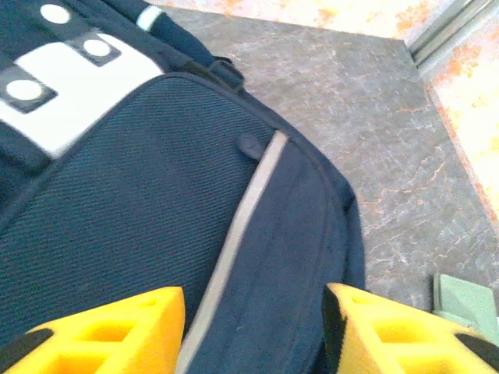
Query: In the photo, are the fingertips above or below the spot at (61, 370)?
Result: Above.
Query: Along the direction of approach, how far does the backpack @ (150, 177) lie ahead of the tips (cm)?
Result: 9.5 cm.
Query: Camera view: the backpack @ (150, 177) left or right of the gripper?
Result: Left.
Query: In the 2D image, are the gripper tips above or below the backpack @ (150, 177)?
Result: Below.
